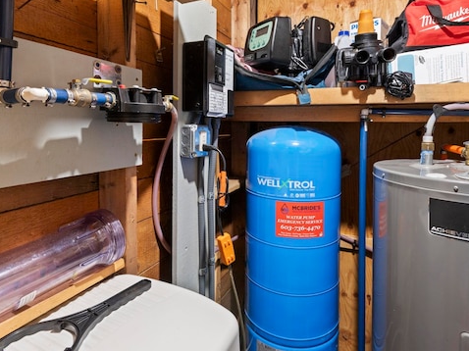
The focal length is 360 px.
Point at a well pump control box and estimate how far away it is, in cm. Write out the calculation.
Position in the image: (208, 77)
Edge pixels: (205, 36), (211, 117)
Span in the image = √((211 - 205)² + (117 - 36)²) = 81 px
Real span ≈ 29.1 cm
Distance = focal length · real span / span in the image = 360 · 29.1 / 81 = 129.3 cm
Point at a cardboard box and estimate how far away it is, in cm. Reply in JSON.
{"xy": [465, 62], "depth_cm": 127.2}
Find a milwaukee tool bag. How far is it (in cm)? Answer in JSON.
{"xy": [455, 18], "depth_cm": 131.6}
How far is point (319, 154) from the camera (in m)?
1.399
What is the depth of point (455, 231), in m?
0.964
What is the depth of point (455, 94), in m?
1.269
